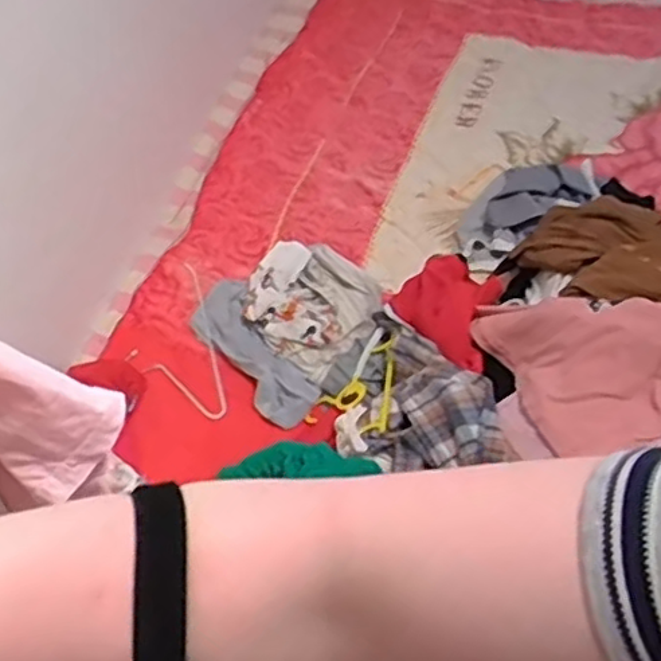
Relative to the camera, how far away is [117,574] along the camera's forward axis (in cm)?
28.8

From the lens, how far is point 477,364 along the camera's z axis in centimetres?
118.4

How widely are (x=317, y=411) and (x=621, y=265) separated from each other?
1.696ft

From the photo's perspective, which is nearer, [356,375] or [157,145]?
[356,375]

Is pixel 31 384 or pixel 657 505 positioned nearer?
pixel 657 505

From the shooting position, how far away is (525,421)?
1.080 m

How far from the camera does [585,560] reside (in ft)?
0.896

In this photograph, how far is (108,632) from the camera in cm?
28.6

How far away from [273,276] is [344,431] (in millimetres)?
352

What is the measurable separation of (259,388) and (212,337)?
153mm

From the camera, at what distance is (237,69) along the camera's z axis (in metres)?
1.824

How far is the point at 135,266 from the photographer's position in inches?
59.11

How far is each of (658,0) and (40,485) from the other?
5.911 ft

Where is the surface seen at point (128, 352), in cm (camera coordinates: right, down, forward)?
(-35.5, 3.9, 137.1)

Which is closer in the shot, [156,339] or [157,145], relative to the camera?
[156,339]

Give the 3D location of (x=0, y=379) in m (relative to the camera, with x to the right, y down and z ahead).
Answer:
(-0.190, 0.028, 0.448)

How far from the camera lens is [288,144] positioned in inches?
68.32

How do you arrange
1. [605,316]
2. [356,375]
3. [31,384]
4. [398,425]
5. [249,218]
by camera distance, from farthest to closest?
[249,218] → [356,375] → [398,425] → [605,316] → [31,384]

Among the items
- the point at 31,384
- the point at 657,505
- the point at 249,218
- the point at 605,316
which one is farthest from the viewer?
the point at 249,218

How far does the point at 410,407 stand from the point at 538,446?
7.54 inches

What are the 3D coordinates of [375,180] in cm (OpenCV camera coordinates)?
(9.5, -31.7, 165.3)

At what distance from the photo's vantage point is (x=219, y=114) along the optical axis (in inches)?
68.84

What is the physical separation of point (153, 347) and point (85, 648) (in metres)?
1.126
